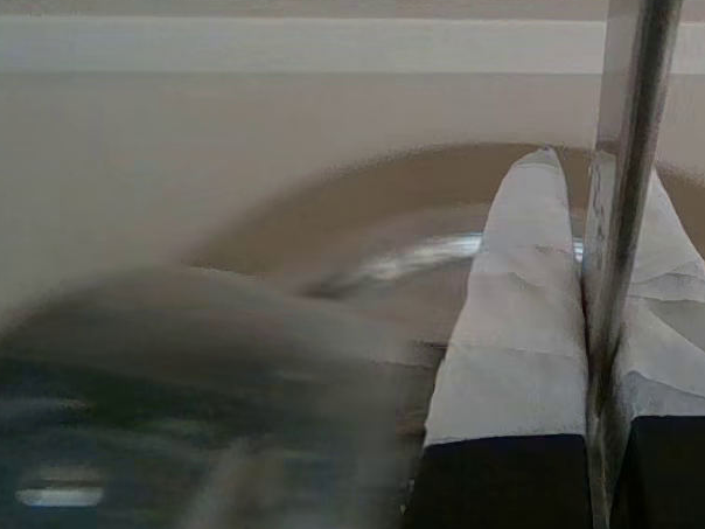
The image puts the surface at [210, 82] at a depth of 33.6 cm.
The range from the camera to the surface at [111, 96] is 33.9 cm.
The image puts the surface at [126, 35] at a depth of 33.0 cm.
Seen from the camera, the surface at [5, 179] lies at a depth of 32.4 cm.
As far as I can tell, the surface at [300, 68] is 33.1 cm from the camera.
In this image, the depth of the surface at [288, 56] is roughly 32.8 cm.
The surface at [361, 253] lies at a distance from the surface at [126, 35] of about 13.8 cm.
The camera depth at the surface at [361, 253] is 28.9 cm.
